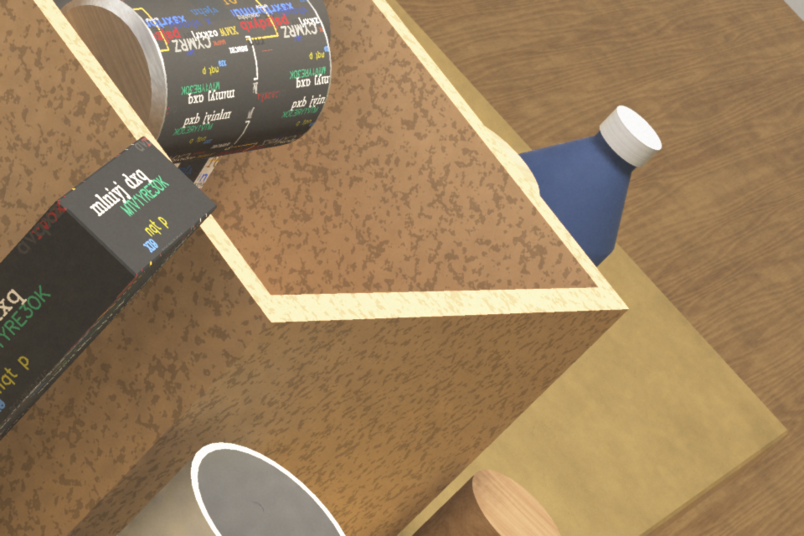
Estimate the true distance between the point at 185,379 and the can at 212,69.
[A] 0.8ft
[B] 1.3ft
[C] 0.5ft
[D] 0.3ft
[C] 0.5ft
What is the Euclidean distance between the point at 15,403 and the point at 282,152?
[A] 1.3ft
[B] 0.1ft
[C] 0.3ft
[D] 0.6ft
[A] 1.3ft
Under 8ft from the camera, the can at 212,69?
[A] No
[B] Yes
[B] Yes
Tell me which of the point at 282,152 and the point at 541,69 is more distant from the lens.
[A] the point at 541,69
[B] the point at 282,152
[A] the point at 541,69
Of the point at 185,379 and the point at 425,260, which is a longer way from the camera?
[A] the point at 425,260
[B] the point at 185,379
[A] the point at 425,260
